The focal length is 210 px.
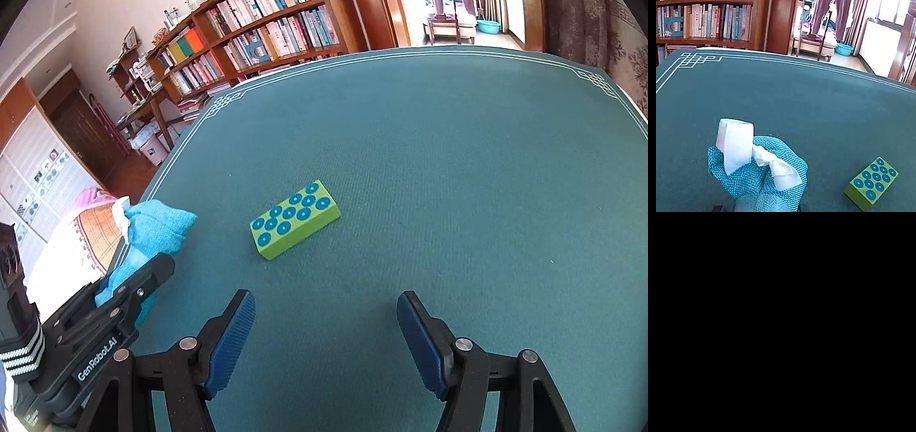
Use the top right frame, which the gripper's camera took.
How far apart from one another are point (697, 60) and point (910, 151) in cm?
38.4

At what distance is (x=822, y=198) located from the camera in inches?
6.62

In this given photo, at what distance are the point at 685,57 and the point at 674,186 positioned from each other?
0.304m

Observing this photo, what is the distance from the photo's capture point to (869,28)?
12.290ft

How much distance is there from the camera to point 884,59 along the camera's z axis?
114.04 inches

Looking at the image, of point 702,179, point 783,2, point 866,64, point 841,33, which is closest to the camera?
point 702,179

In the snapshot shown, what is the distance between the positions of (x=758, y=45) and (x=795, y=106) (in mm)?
968

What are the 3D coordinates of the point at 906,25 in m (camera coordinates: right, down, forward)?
(0.793, -0.572, 1.182)

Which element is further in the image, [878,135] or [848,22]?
[848,22]

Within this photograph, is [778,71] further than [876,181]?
Yes

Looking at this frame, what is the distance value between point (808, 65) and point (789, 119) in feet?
0.627

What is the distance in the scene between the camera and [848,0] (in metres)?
2.219

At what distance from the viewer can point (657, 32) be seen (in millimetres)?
1166

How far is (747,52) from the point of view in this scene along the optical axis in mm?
435

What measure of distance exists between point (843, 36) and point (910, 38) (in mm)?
1434

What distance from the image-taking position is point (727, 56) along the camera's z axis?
1.317ft

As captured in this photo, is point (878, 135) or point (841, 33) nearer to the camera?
point (878, 135)

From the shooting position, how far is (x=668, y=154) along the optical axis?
0.178 meters

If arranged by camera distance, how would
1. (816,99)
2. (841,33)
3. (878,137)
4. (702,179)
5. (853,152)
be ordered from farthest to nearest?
(841,33) → (816,99) → (878,137) → (853,152) → (702,179)

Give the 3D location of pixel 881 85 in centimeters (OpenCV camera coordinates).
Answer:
(20.0, -5.0, 42.0)

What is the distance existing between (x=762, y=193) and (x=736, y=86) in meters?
0.223

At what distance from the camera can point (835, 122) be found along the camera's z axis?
0.268 metres

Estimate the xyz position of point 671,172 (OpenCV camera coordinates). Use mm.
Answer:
(-101, 55, 161)
